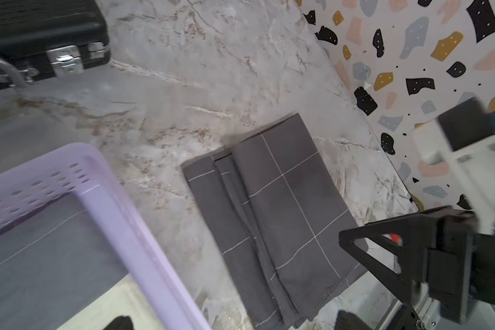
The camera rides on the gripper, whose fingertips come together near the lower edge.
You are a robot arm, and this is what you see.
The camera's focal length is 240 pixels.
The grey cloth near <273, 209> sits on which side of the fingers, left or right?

The grey cloth near <273, 209>? right.

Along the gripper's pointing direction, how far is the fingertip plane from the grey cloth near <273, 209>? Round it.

Approx. 23 cm.

